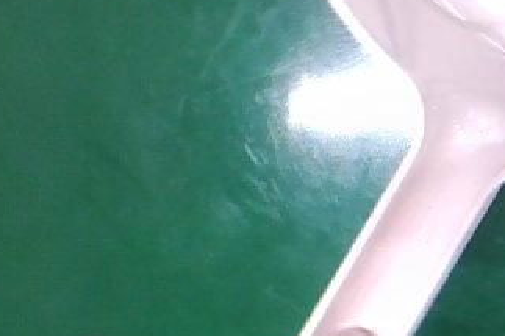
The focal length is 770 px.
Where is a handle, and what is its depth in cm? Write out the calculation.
Pixel: (386, 282)
Edge pixels: (335, 275), (418, 325)
Size in the image = √((418 − 335)² + (325 − 275)²) = 97 px
Physical size ≈ 3.0 cm
Depth = focal length × physical size ÷ size in the image = 770 × 3.0 ÷ 97 = 23.8 cm
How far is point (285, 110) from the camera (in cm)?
32.5
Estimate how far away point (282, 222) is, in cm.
33.8
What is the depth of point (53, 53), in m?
0.365
